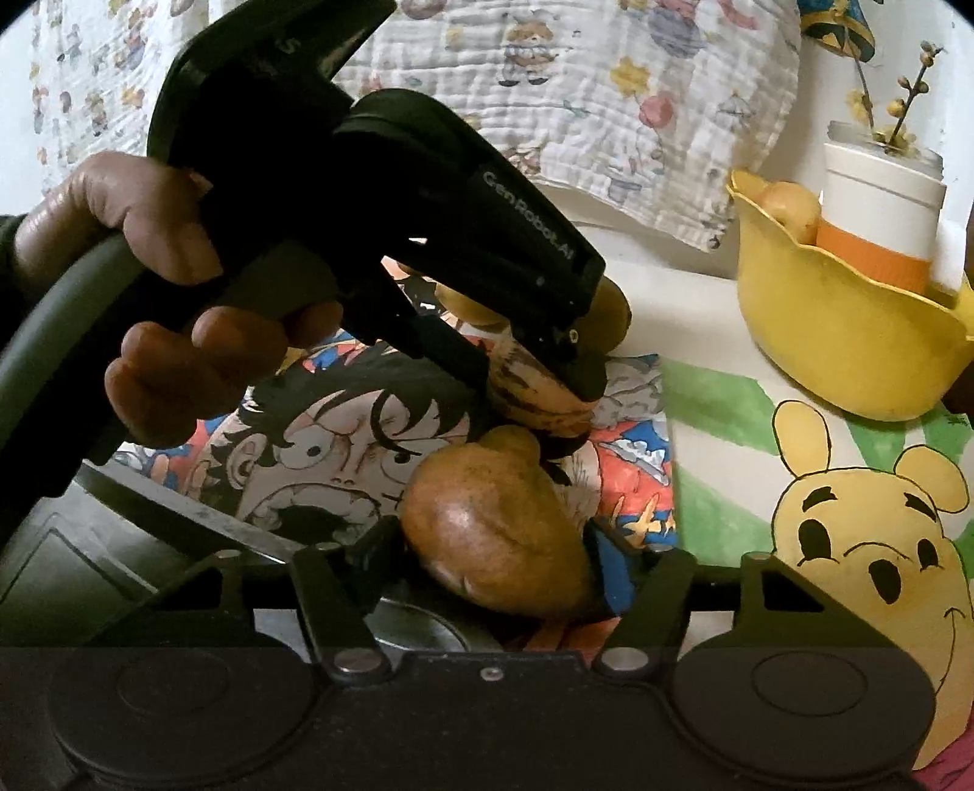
### Am I right that the smooth brown oval fruit near 481,515 is wider than 2 centimeters? Yes or no?
Yes

### please estimate depth for the small round olive-brown fruit near 603,328
In cm, please.
23.4 centimeters

